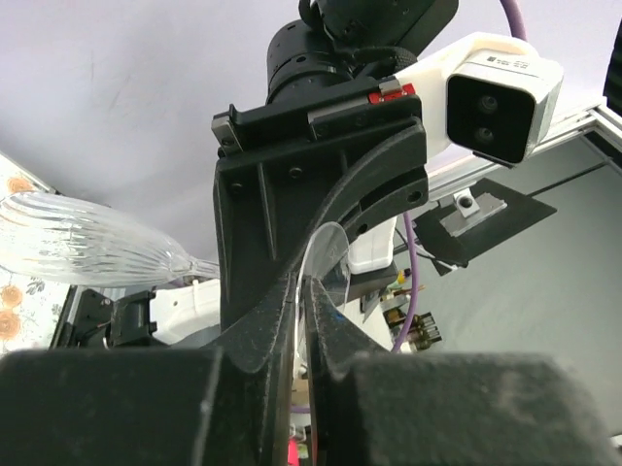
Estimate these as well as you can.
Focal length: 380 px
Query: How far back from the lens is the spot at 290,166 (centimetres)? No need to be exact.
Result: Roughly 18 centimetres from the viewpoint.
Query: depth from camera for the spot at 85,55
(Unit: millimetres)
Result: Its depth is about 510 millimetres.
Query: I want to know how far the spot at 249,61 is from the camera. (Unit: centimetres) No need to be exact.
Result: The camera is 55 centimetres from the spot at 249,61.
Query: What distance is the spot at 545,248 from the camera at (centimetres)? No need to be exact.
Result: About 257 centimetres from the camera.
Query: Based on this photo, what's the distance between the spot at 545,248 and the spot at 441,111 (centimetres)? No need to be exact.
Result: Estimated: 286 centimetres.
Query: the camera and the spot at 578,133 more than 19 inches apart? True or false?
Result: True.
